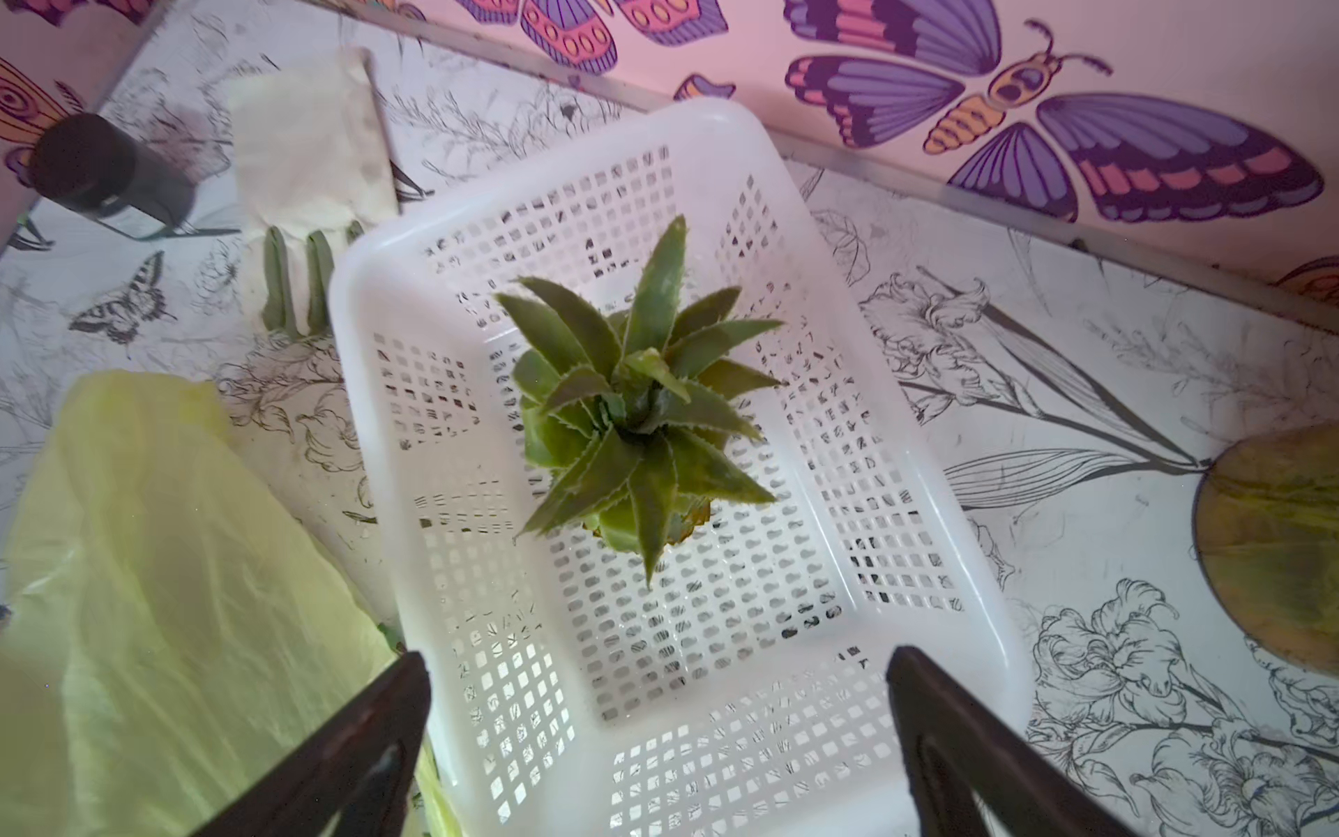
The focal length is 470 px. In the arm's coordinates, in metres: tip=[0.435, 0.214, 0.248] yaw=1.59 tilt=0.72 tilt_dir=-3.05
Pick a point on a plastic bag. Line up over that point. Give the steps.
Plastic bag: at (188, 640)
Where the gripper would land: (680, 583)
Gap right in the image ≈ -0.176 m
Gap up in the image ≈ -0.009 m
Image right, in the arm's axes = (cos(yaw), sin(yaw)) = (cos(1.59), sin(1.59)) = (-0.019, 1.000)
Image up, in the arm's axes = (-sin(yaw), cos(yaw)) = (-1.000, -0.019)
Move = gap right * image right + gap up * image up = -0.176 * (-0.019, 1.000) + (-0.009) * (-1.000, -0.019) = (0.012, -0.176) m
Target = tip + move = (0.435, 0.214) + (0.012, -0.176) = (0.447, 0.038) m
Length of the move = sqrt(0.012^2 + (-0.176)^2) = 0.176 m
Lined up before the move (within 0.02 m)? 0.176 >= 0.02, so no
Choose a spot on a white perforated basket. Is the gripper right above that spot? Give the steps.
White perforated basket: at (685, 707)
Where the gripper would land: (680, 583)
Gap right in the image ≈ 0.003 m
Gap up in the image ≈ -0.070 m
Image right, in the arm's axes = (cos(yaw), sin(yaw)) = (cos(1.59), sin(1.59)) = (-0.019, 1.000)
Image up, in the arm's axes = (-sin(yaw), cos(yaw)) = (-1.000, -0.019)
Move = gap right * image right + gap up * image up = 0.003 * (-0.019, 1.000) + (-0.070) * (-1.000, -0.019) = (0.070, 0.004) m
Target = tip + move = (0.435, 0.214) + (0.070, 0.004) = (0.505, 0.218) m
Length of the move = sqrt(0.070^2 + 0.004^2) = 0.070 m
Lined up (within 0.02 m)? 0.070 >= 0.02, so no
